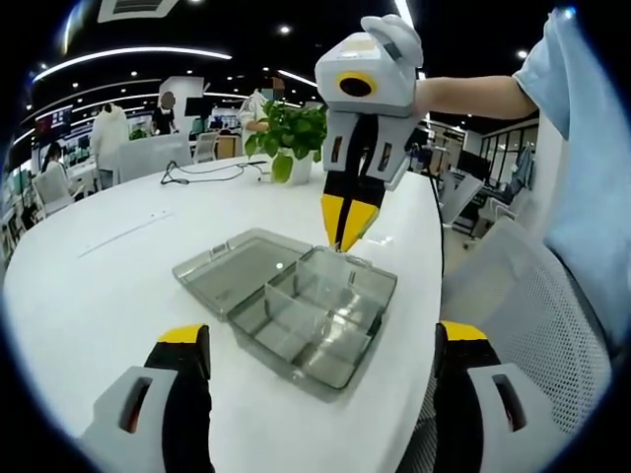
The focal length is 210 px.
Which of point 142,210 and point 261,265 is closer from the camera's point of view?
point 261,265

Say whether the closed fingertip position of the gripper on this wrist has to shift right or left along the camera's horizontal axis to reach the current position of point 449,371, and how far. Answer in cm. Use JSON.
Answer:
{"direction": "right", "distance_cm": 5.1}

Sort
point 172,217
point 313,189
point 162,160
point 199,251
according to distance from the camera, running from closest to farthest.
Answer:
point 199,251, point 172,217, point 313,189, point 162,160

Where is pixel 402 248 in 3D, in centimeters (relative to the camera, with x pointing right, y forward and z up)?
(17.0, 40.6, -2.8)

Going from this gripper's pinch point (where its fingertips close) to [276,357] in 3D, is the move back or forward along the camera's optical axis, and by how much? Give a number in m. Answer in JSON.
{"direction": "forward", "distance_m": 0.024}

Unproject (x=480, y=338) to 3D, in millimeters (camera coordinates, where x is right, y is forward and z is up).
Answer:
(78, 70, -50)

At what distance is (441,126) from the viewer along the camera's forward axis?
4464 millimetres

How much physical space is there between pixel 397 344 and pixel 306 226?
11.88 inches

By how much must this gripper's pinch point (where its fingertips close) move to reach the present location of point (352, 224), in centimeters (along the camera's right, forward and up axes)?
(2.3, 5.5, 6.8)

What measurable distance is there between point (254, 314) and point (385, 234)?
34.7 cm

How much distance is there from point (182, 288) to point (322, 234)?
0.28 meters

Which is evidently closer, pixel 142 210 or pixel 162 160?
pixel 142 210

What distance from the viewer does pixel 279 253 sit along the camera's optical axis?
29.4 cm

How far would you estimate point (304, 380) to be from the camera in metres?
0.16

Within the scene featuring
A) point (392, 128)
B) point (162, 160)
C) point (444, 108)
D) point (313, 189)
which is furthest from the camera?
point (162, 160)

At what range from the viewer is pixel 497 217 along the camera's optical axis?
166.6 cm

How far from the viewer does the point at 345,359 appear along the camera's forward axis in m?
0.18

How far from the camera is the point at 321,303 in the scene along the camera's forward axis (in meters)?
0.25

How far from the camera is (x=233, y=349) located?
0.571 ft

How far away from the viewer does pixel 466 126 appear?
4.14 m

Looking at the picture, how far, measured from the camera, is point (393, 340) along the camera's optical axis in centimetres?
20.9

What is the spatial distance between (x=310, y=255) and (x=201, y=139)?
9.157ft

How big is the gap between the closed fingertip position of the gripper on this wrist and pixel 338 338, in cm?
10.7

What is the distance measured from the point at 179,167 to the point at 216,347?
1104 mm

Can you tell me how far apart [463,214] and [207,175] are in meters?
3.01

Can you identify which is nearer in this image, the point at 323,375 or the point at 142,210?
the point at 323,375

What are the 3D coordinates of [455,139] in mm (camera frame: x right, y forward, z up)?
(3738, 4402, 2651)
